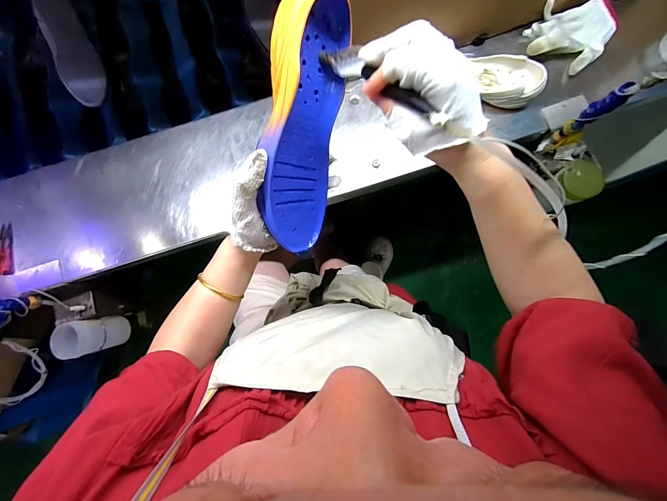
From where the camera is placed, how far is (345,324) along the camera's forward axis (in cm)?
31.9

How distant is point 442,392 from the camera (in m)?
0.23

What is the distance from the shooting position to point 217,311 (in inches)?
14.28

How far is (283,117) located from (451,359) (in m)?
0.27

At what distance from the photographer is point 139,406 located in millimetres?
246

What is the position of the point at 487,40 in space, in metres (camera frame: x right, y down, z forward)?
(0.310, -0.425, 0.617)

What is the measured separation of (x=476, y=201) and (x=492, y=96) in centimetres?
39.5

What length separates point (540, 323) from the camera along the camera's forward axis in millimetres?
268

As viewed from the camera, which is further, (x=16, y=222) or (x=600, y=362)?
(x=16, y=222)

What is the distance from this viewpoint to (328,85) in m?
0.33

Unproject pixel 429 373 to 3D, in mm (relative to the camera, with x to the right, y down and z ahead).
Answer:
(78, 99, 249)

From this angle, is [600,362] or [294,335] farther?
[294,335]

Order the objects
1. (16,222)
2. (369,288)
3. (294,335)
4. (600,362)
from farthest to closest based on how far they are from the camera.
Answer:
(16,222) → (369,288) → (294,335) → (600,362)

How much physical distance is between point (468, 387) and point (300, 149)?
0.28 metres

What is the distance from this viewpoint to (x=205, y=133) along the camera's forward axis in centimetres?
60.2

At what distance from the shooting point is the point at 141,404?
0.818 feet

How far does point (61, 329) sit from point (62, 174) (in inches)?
12.46

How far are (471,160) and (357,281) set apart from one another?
0.31 metres

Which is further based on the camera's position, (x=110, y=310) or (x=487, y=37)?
(x=110, y=310)

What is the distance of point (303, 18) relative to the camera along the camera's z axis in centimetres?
26.4

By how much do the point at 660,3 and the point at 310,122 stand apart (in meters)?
0.84

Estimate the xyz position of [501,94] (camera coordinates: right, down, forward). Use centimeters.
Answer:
(30.6, -28.4, 55.8)

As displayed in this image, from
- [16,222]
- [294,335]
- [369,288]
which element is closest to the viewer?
[294,335]
